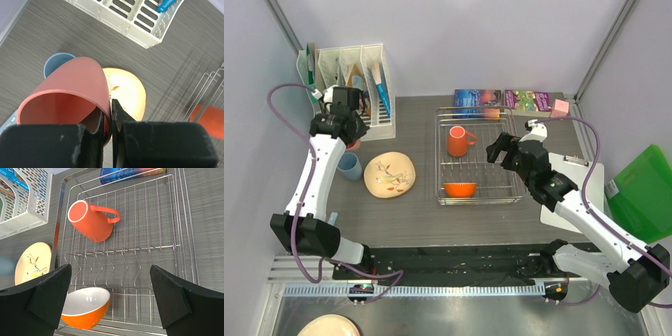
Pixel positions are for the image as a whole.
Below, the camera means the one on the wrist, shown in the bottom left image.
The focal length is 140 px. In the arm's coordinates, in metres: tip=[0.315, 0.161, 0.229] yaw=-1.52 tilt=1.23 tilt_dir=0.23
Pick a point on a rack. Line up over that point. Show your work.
Rack: pixel (182, 238)
Spot straight below the gripper: (149, 283)
Gap right in the image ≈ 0.085 m
Gap up in the image ≈ 0.103 m
Image right, in the arm's axes = (cos(yaw), sin(yaw)) = (cos(-1.52), sin(-1.52)) = (0.051, -0.999)
Image up, in the arm's axes = (-sin(yaw), cos(yaw)) = (0.999, 0.051)
Move = gap right × image right + gap up × image up = 0.085 × (0.051, -0.999) + 0.103 × (0.999, 0.051) = (0.107, -0.080) m
Goal = tip + move = (0.315, 0.161) + (0.107, -0.080) = (0.422, 0.081) m
Distance to move = √(0.107² + (-0.080)²) = 0.134 m
Already lined up (within 0.02 m)? 0.134 ≥ 0.02, so no
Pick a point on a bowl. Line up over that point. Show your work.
Bowl: pixel (85, 308)
Spot straight below the gripper: (149, 283)
Gap right in the image ≈ -0.130 m
Gap up in the image ≈ -0.056 m
Image right, in the arm's axes = (cos(yaw), sin(yaw)) = (cos(-1.52), sin(-1.52)) = (0.051, -0.999)
Image up, in the arm's axes = (-sin(yaw), cos(yaw)) = (0.999, 0.051)
Move = gap right × image right + gap up × image up = -0.130 × (0.051, -0.999) + (-0.056) × (0.999, 0.051) = (-0.063, 0.127) m
Goal = tip + move = (0.315, 0.161) + (-0.063, 0.127) = (0.252, 0.288) m
Distance to move = √((-0.063)² + 0.127²) = 0.142 m
Already lined up (within 0.02 m)? 0.142 ≥ 0.02, so no
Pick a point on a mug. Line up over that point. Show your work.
Mug: pixel (91, 220)
Spot straight below the gripper: (149, 283)
Gap right in the image ≈ -0.095 m
Gap up in the image ≈ 0.132 m
Image right, in the arm's axes = (cos(yaw), sin(yaw)) = (cos(-1.52), sin(-1.52)) = (0.051, -0.999)
Image up, in the arm's axes = (-sin(yaw), cos(yaw)) = (0.999, 0.051)
Move = gap right × image right + gap up × image up = -0.095 × (0.051, -0.999) + 0.132 × (0.999, 0.051) = (0.127, 0.102) m
Goal = tip + move = (0.315, 0.161) + (0.127, 0.102) = (0.442, 0.263) m
Distance to move = √(0.127² + 0.102²) = 0.163 m
Already lined up (within 0.02 m)? 0.163 ≥ 0.02, so no
